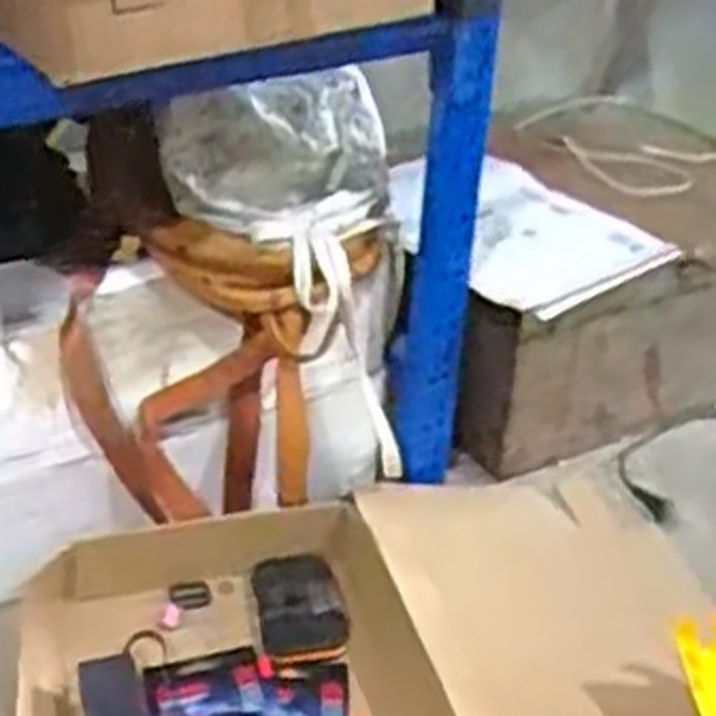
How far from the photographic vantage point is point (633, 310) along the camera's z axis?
1297mm

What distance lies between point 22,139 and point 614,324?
2.044 ft

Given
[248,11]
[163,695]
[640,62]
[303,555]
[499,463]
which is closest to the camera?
[248,11]

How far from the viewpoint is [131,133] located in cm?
122.3

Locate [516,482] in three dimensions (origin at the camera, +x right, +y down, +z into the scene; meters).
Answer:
(0.163, 0.129, 1.322)

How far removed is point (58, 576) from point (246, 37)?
1.824 feet

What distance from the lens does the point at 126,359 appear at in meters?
1.110

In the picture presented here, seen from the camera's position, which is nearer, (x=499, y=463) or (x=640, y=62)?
(x=499, y=463)

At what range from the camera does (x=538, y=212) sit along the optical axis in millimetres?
1368

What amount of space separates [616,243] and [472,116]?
0.258 meters

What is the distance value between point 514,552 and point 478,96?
17.34 inches

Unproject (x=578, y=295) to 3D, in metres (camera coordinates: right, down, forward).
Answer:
(0.214, -0.061, 1.248)

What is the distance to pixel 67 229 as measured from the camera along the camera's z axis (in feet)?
4.460

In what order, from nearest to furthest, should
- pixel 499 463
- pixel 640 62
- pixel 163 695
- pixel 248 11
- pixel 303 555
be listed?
pixel 248 11, pixel 163 695, pixel 303 555, pixel 499 463, pixel 640 62

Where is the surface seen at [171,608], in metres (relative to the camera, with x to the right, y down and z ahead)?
(-0.174, 0.233, 1.167)

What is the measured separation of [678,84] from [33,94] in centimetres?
109.5

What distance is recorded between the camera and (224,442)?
3.883ft

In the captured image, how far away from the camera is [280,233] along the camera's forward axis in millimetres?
1080

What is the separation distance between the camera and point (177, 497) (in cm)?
117.0

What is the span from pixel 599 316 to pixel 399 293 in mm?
202

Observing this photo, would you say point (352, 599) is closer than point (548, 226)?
Yes

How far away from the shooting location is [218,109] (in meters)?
1.102

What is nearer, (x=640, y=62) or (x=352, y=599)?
(x=352, y=599)
